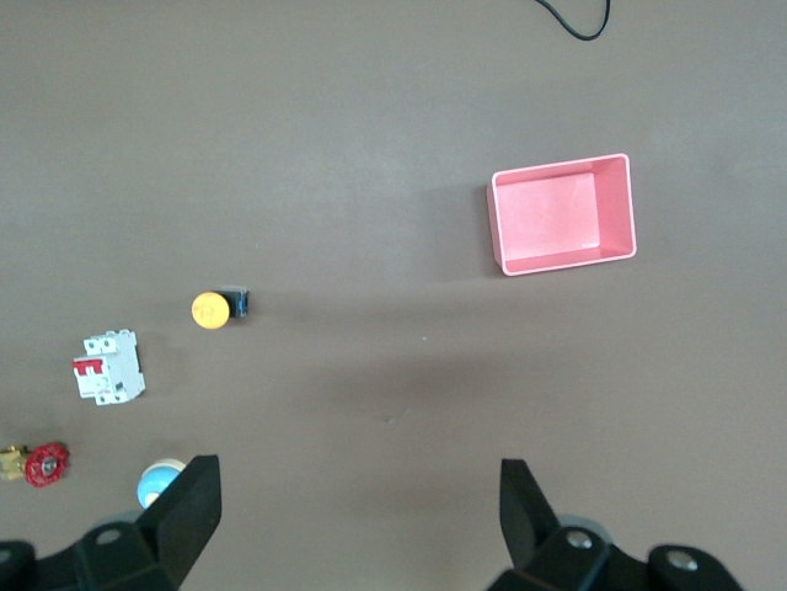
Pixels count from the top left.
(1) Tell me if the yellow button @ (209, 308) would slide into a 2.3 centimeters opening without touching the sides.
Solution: No.
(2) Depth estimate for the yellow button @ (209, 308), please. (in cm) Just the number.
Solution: 49.5
